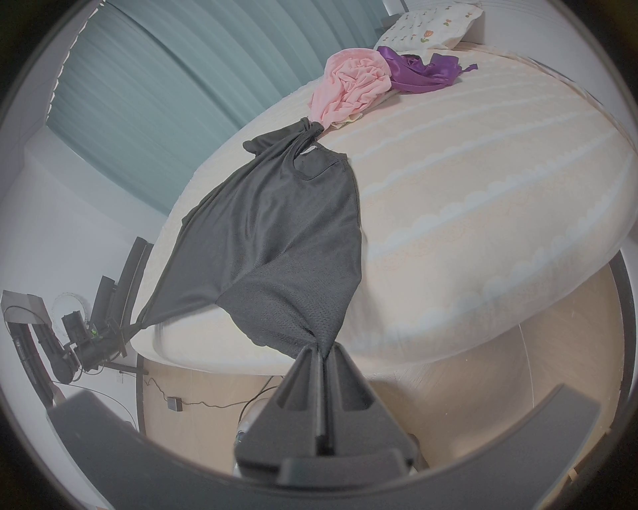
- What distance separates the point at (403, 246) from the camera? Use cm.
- Approximately 14.5 cm.
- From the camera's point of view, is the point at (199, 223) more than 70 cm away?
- nope
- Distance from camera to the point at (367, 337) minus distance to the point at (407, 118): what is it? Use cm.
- I'd say -9.0 cm.
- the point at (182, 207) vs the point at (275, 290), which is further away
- The point at (182, 207) sits farther back.
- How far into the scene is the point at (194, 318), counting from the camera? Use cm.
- About 25.1 cm from the camera.
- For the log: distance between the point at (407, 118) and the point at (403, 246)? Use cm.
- I'd say 24.7 cm.
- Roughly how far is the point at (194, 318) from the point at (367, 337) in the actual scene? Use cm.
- Best guess: 28.8 cm.
